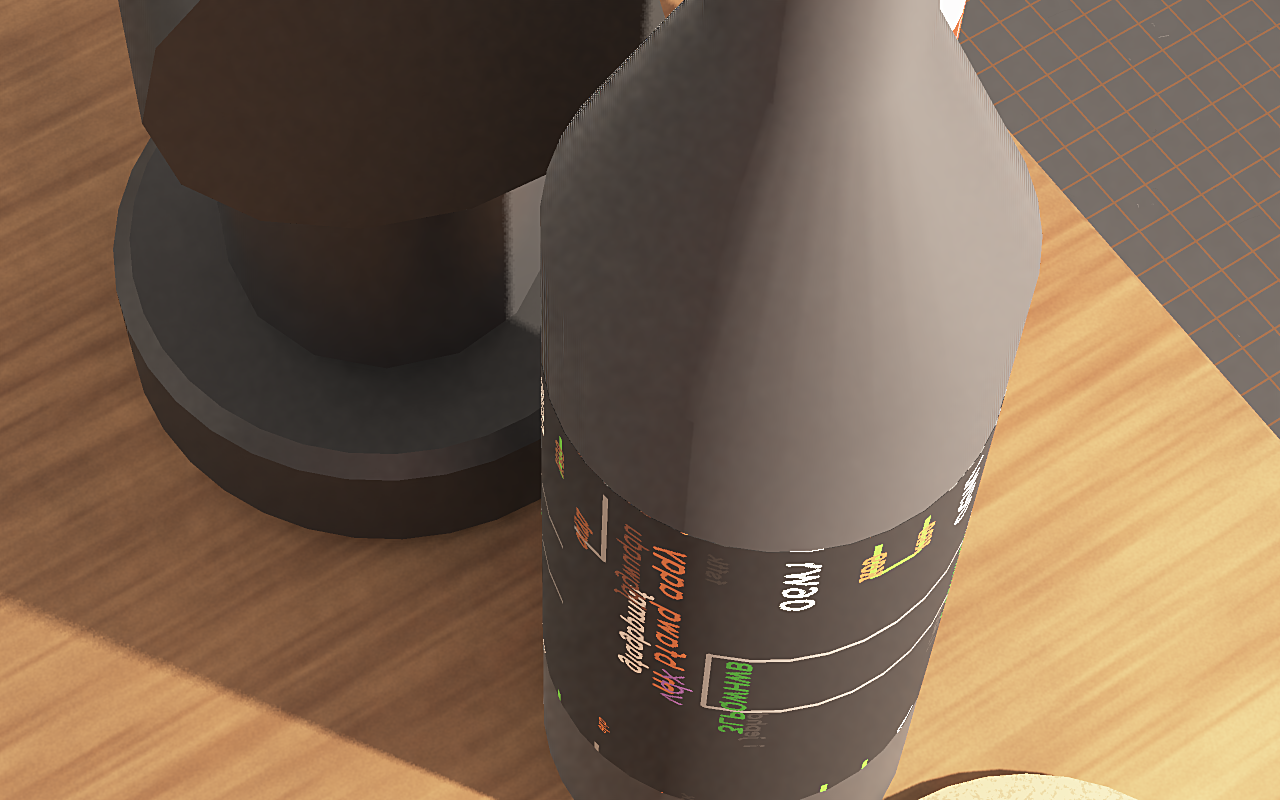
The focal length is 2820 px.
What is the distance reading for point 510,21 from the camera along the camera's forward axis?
0.47 m

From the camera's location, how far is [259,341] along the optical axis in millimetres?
587

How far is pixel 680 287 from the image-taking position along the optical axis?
397mm

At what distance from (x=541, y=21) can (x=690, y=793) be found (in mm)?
153

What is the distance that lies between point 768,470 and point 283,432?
186 mm

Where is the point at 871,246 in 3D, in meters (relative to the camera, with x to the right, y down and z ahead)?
(0.032, -0.021, 0.388)

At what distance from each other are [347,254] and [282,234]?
0.01m

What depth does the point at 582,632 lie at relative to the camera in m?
0.50

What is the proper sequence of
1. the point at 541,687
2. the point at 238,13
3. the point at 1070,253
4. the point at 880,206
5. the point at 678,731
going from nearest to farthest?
the point at 880,206 < the point at 238,13 < the point at 678,731 < the point at 541,687 < the point at 1070,253

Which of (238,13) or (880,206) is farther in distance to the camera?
(238,13)

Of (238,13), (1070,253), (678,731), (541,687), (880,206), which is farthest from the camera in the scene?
(1070,253)

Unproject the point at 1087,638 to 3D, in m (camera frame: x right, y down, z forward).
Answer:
(0.095, 0.051, 0.597)

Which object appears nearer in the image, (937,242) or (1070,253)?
(937,242)

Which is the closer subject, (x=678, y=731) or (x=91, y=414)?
(x=678, y=731)

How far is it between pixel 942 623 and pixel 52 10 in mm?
258

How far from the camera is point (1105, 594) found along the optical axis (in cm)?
60.3

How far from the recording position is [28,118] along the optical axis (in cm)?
65.5

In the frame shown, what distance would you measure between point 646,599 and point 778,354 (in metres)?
0.08

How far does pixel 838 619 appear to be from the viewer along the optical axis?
0.46 meters

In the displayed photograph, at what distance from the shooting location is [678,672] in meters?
0.48

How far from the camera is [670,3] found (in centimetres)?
67.6

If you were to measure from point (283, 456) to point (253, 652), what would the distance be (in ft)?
0.14

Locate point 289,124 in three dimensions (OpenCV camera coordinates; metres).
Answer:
(-0.059, -0.047, 0.477)
